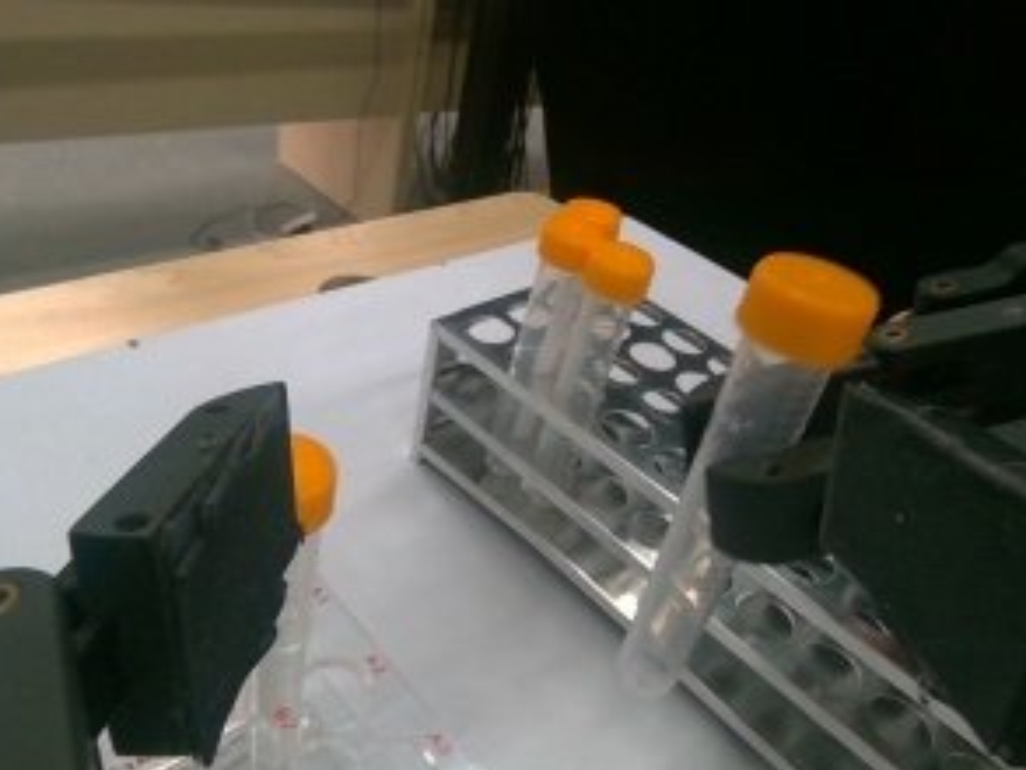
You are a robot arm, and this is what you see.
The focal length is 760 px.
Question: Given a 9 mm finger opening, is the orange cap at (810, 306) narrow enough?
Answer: no

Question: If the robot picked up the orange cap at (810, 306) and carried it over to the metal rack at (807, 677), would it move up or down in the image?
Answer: down

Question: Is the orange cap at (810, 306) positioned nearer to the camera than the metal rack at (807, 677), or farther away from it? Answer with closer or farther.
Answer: closer

